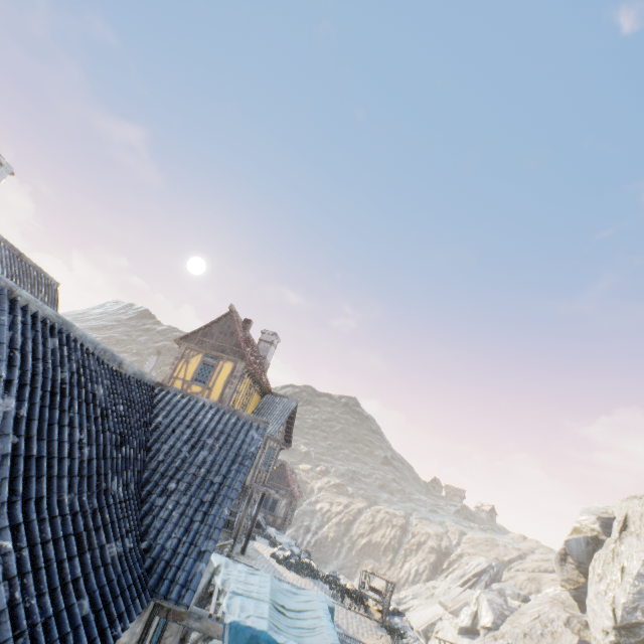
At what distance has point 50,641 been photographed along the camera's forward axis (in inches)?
112

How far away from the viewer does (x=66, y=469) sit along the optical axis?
13.0ft

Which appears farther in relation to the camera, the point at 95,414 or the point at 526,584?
the point at 526,584

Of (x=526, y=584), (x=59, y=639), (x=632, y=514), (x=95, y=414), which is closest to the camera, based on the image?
(x=59, y=639)

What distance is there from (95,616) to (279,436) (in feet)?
66.5

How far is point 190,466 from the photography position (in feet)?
21.8

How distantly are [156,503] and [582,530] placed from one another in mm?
42851

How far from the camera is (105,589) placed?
3793 mm

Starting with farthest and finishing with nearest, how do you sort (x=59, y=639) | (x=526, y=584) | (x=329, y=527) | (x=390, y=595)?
(x=329, y=527), (x=526, y=584), (x=390, y=595), (x=59, y=639)

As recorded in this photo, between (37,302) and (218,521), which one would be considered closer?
(37,302)

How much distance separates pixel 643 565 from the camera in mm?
23359

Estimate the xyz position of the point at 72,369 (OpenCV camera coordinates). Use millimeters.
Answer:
(-3568, 685, 4613)

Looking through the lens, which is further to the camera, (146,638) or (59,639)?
(146,638)

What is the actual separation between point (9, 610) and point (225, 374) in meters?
15.8

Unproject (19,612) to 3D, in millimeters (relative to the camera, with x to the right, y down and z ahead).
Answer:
(-2474, 2375, 2635)

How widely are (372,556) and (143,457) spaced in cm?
6109

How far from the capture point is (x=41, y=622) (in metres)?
2.85

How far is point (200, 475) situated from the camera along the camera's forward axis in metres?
6.52

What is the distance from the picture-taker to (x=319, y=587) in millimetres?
19547

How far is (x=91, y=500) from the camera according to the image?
432 cm

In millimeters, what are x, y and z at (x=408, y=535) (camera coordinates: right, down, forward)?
(16607, 41276, 62156)

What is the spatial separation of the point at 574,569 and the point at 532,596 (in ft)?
21.2

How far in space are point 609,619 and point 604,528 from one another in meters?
8.87
